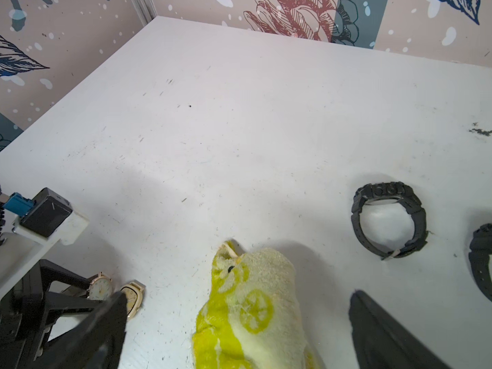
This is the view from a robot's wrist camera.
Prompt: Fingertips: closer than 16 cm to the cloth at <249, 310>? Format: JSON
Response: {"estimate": true}

